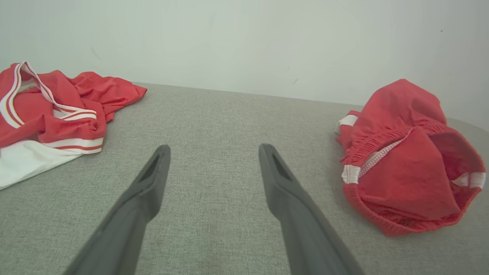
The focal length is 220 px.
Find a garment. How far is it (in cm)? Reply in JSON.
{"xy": [414, 175], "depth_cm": 20.0}
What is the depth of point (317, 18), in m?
0.583
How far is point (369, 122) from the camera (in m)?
0.266
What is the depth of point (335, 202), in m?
0.246
